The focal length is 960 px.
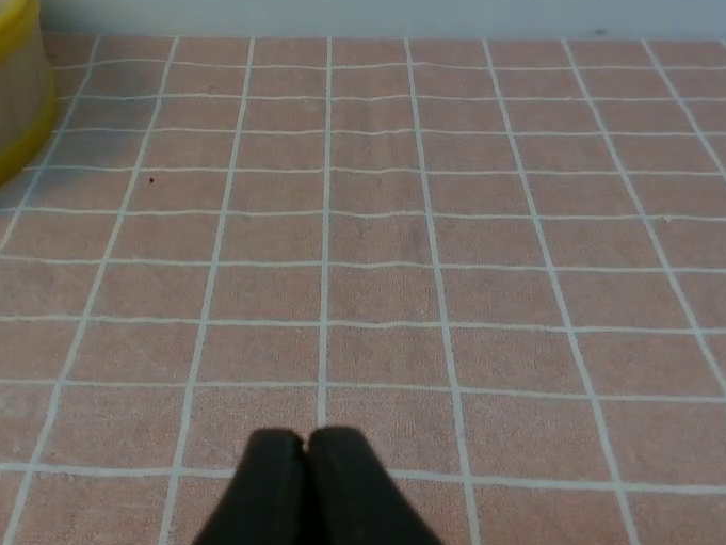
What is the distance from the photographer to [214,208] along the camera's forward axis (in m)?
0.45

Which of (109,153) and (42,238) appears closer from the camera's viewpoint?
(42,238)

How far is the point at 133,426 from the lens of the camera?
13.13 inches

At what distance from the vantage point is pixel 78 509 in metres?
0.30

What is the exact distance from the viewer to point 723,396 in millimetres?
356

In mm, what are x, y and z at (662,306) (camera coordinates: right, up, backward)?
(118, -13, -398)

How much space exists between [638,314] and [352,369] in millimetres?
118

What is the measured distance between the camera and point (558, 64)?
1.903 ft

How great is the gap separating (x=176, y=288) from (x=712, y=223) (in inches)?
9.42

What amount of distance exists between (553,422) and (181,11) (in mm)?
382

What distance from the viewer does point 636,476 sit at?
0.32 metres

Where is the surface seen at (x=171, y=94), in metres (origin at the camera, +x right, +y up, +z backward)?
(-0.109, 0.102, -0.542)

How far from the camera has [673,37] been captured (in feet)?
2.02

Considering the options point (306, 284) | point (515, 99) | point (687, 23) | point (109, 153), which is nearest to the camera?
point (306, 284)

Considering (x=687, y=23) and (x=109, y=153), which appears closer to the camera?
(x=109, y=153)

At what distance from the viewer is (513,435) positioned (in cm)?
33.6

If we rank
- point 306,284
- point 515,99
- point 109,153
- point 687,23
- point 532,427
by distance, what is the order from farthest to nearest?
point 687,23, point 515,99, point 109,153, point 306,284, point 532,427

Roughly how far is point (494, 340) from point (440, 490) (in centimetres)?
7.9

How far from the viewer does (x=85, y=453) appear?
0.32 m

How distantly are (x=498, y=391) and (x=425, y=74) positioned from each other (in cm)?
26.7

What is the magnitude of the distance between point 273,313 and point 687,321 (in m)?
0.16

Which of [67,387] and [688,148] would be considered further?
[688,148]

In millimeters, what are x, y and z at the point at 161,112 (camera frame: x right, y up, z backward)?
(-111, 88, -522)
